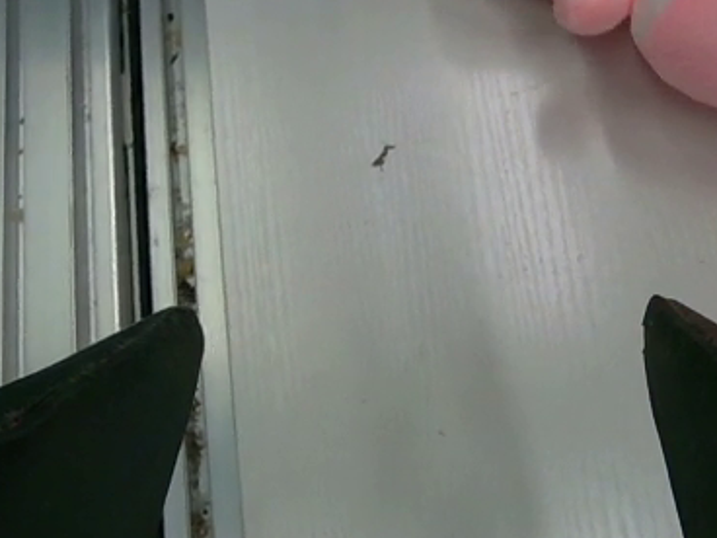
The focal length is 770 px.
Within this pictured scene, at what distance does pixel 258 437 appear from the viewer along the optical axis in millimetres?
300

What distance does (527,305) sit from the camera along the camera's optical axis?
0.297 metres

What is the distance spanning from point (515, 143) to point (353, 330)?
10.1 cm

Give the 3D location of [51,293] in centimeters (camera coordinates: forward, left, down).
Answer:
(32.6, 12.3, 0.9)

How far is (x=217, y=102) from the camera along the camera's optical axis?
338mm

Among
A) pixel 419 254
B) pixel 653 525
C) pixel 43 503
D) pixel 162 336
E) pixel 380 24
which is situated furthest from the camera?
pixel 380 24

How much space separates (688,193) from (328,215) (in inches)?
5.78

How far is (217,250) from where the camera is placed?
32.1 centimetres

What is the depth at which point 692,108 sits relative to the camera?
30.7cm

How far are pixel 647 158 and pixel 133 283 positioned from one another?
8.55 inches

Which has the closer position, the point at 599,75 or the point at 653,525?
the point at 653,525

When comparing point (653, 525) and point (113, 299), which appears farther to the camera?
point (113, 299)

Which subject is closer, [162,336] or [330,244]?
[162,336]

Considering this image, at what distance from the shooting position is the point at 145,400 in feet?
0.422

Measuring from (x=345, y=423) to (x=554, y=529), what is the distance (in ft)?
0.280

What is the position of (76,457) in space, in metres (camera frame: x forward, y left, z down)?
(0.107, 0.036, 0.024)

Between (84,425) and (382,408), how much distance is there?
19.5 cm

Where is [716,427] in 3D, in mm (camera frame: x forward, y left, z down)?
(105, -51, 23)

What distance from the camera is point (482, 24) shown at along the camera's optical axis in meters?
0.329

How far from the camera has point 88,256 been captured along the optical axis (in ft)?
1.078

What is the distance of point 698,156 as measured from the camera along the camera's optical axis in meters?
0.301

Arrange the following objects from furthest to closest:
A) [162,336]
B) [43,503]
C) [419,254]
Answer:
[419,254] → [162,336] → [43,503]

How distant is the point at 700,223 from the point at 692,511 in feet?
0.671
